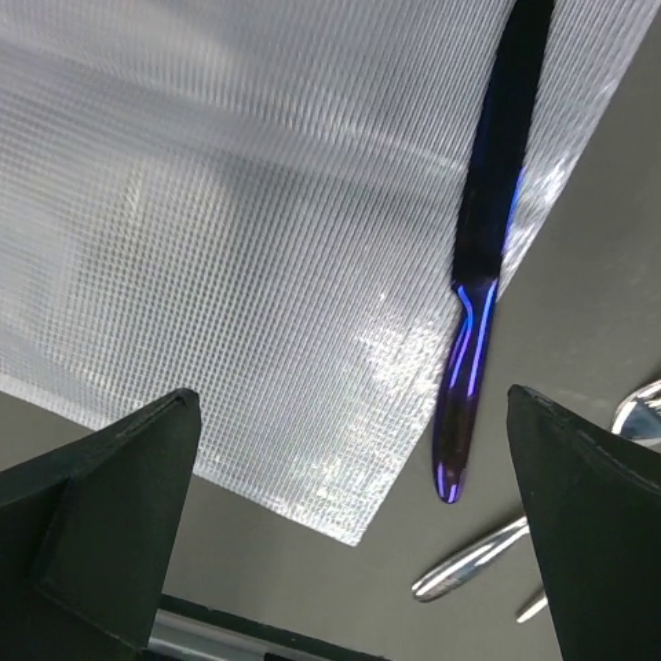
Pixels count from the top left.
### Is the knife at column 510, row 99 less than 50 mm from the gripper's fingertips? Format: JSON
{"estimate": false}

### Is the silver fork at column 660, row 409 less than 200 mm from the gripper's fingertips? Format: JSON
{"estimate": true}

